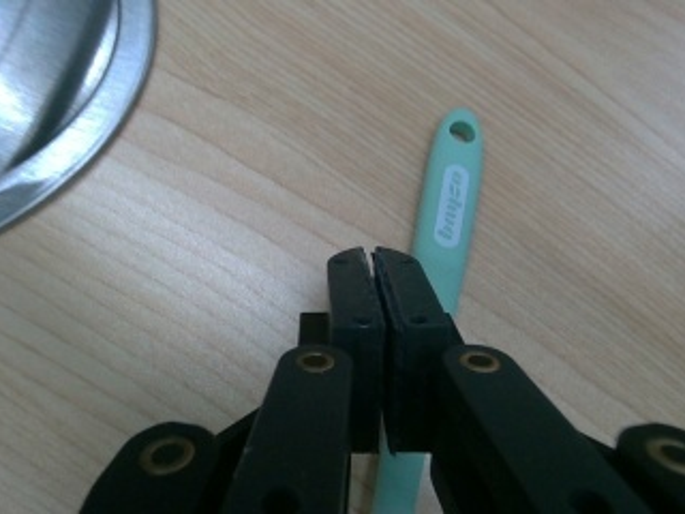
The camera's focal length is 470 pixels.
**Estimate the camera's range to the mint-green utensil handle located at (452, 193). Use centimetres.**
12.9 centimeters

**Distance of point (416, 324) relative to the mint-green utensil handle located at (452, 193), in centimetres?**
6.4 centimeters

**How far is point (645, 73) from where the picture was taken, in centimetres?**
16.0 centimeters

**How far does point (486, 320) lie from the point of view of this shot, in centimetres?**
12.4 centimeters

**How far off is point (198, 375) from whoever took this picture, in centimetres?**
10.9 centimeters

**Looking at this photo, what's the depth of point (302, 33), in centimetres?**
14.3 centimeters

**Answer this for the image: point (176, 348) closer to the camera than point (416, 324)? Write 1 for yes and 0 for no.**
0

